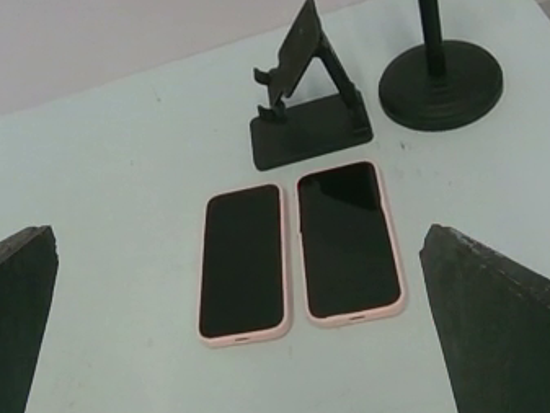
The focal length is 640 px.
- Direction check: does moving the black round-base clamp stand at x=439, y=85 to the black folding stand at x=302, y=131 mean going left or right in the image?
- Left
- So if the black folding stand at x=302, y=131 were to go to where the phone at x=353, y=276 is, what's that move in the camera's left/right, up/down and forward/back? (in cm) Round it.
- Right: 3 centimeters / down: 12 centimeters / back: 13 centimeters
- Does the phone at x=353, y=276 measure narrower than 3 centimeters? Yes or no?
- No
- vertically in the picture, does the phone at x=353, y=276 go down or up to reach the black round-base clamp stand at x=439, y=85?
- Up
